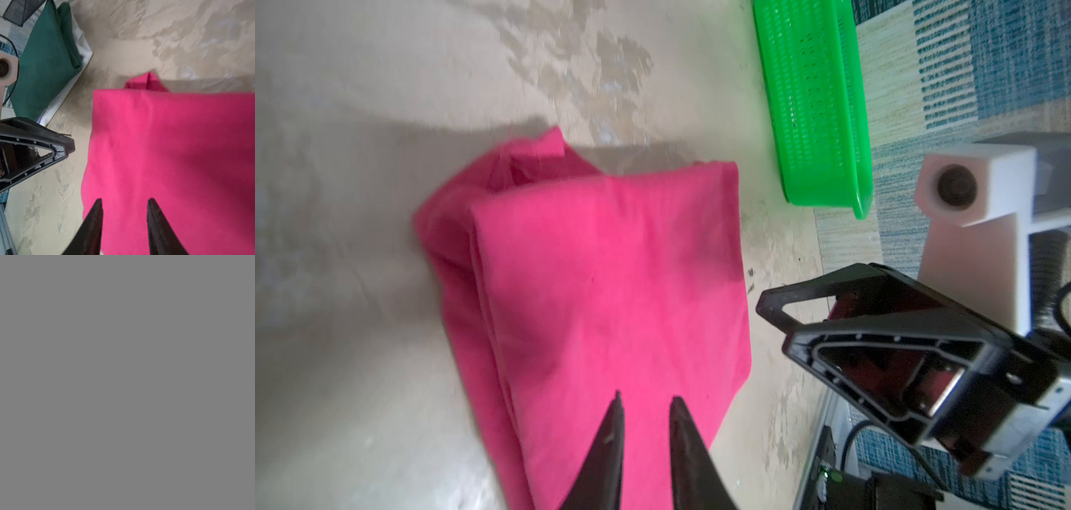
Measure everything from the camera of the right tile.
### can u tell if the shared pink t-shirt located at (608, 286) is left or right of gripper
Left

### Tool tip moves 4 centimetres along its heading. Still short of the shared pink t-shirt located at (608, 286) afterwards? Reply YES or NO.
YES

